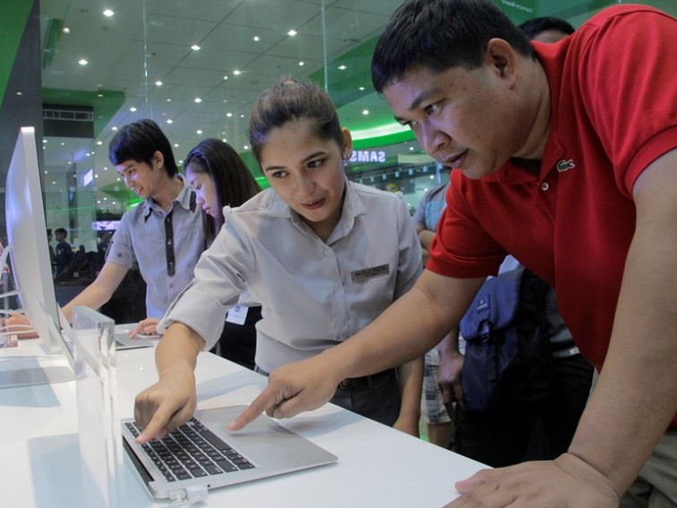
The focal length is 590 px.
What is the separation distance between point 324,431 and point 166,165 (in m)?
1.85

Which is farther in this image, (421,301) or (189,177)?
(189,177)

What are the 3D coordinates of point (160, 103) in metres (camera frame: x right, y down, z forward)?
(-1.39, -1.17, 4.61)

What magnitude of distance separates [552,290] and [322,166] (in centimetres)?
77

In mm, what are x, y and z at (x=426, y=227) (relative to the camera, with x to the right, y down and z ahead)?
(369, -112, 2499)

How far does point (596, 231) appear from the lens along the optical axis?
31.6 inches

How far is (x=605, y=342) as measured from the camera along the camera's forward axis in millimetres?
891

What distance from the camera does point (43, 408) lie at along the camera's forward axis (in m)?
1.15

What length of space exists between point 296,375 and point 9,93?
420 centimetres

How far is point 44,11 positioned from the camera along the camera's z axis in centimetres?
422

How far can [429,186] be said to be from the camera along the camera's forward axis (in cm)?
432

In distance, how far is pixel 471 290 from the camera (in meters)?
1.11

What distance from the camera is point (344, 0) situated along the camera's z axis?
4522mm

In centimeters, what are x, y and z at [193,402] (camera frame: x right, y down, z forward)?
(-23, 24, 94)

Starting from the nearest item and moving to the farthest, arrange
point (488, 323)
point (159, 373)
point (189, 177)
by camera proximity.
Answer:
point (159, 373) < point (488, 323) < point (189, 177)

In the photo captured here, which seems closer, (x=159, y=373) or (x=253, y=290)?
(x=159, y=373)

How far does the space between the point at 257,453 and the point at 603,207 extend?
0.57 metres

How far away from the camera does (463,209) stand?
1.08 meters

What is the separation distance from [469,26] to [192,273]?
6.08ft

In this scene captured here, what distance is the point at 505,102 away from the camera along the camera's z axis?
0.83 m

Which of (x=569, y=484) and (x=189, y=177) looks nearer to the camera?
(x=569, y=484)

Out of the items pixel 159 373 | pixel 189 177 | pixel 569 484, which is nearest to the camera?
pixel 569 484

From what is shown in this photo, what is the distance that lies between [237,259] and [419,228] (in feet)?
4.35
